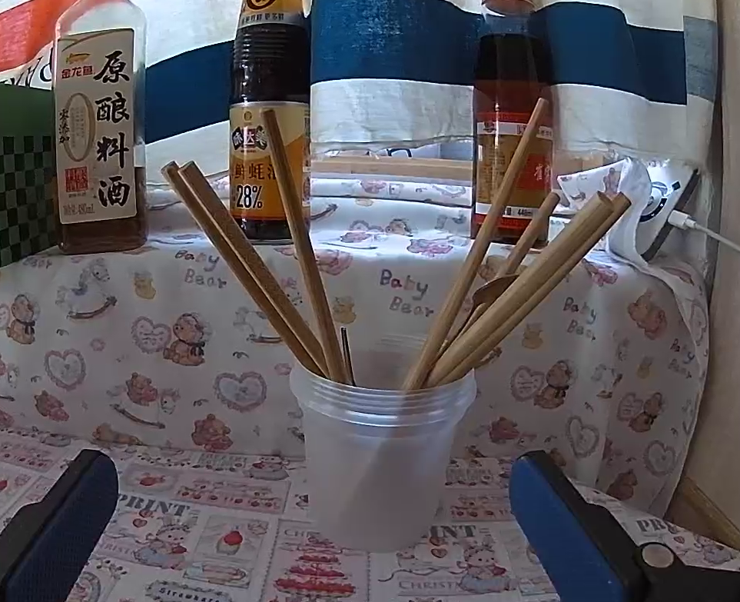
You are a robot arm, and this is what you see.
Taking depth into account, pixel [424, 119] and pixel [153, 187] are 0.231 meters apart.
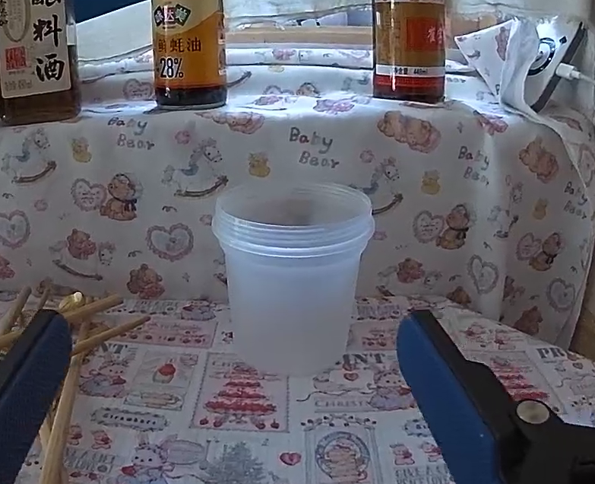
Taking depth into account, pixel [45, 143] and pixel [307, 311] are 0.229 meters apart.
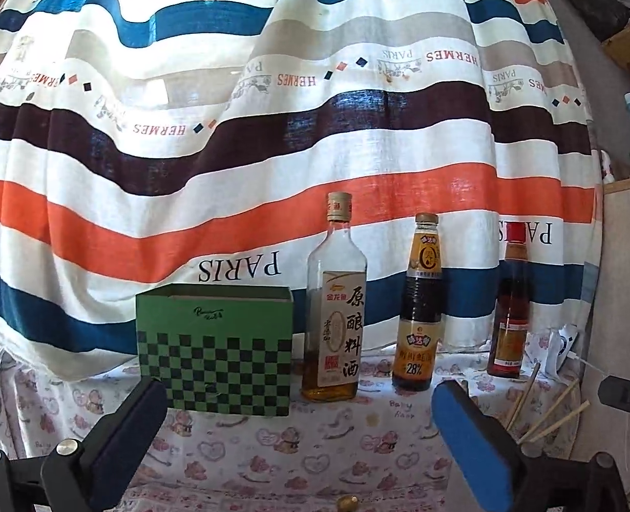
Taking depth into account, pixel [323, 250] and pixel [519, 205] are 0.365 meters apart.
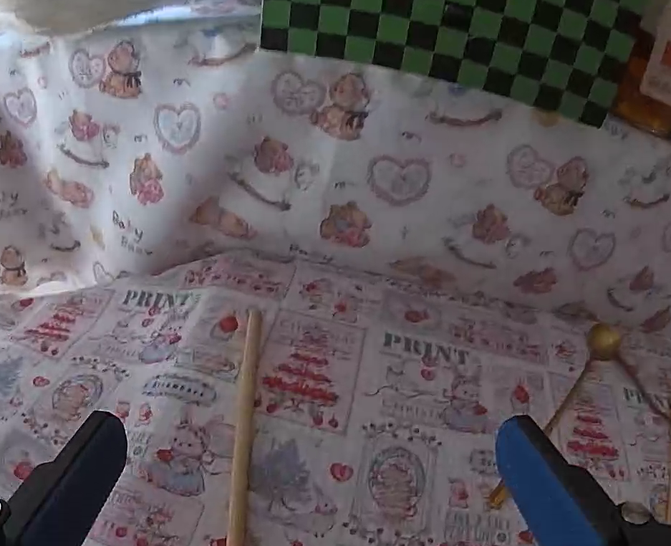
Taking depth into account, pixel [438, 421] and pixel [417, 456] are 0.025 meters apart.
